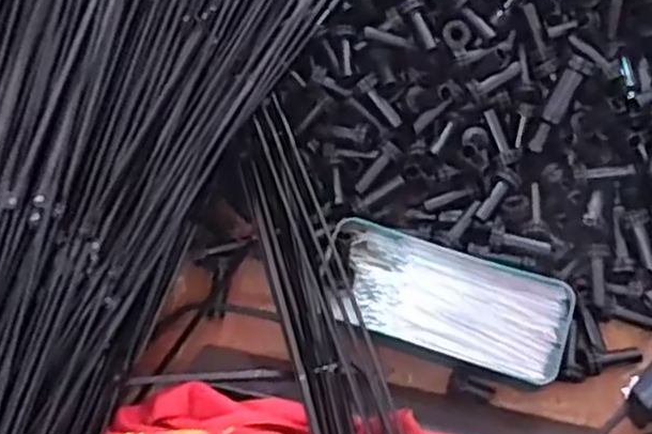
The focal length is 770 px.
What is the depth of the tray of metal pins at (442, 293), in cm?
47.3
